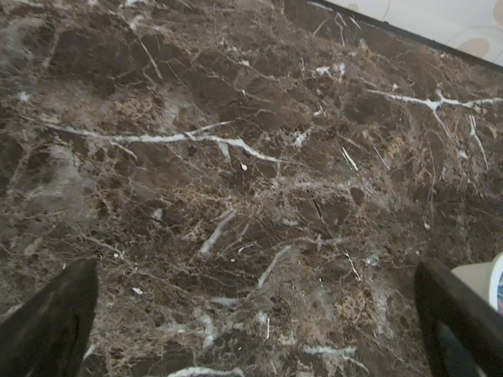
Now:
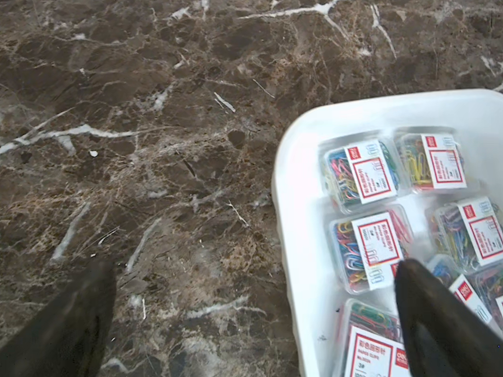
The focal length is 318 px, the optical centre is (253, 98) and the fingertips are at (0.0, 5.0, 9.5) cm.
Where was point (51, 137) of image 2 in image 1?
[213, 140]
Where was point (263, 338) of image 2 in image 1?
out of view
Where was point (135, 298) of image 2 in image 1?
[262, 315]
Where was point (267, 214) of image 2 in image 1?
[376, 274]
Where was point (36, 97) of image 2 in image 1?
[206, 101]
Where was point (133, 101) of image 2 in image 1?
[280, 132]
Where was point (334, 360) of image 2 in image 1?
out of view
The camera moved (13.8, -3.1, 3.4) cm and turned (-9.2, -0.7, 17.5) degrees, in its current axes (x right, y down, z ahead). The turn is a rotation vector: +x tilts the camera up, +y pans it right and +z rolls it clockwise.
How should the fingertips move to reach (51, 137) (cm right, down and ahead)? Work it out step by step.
In image 1: (213, 140)
Lens distortion: small
With the camera's turn undone = (213, 140) rotated by (9.2, 0.7, -17.5) degrees = (224, 99)
Shift in x = 224 − 51 = 173 px
Pixels from centre = 224 − 253 = -29 px
Depth = (focal length × move right − pixels from centre × move ahead) / shift = (318 × 13.8 − (-29) × 3.4) / 173 = (4388.4 − (-98.6)) / 173 = 4487 / 173 = 25.9 cm
Right of the camera ≈ -16.4 cm
Down from the camera ≈ 3.0 cm
From the fingertips = (right, down, depth) − fingertips = (-16.4, 3.0, 25.9) − (0.0, 5.0, 9.5) = (-16.4, -2.0, 16.4) cm
Would the fingertips close on that exact spot? no
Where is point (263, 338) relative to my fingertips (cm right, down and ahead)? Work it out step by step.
In image 1: out of view, so can't triangulate
Estimated depth ≈ 24.2 cm
Right of the camera ≈ 0.8 cm
Down from the camera ≈ 17.2 cm
From the fingertips = (right, down, depth) − fingertips = (0.8, 17.2, 24.2) − (0.0, 5.0, 9.5) = (0.8, 12.2, 14.7) cm
Would the fingertips close on that exact spot? no
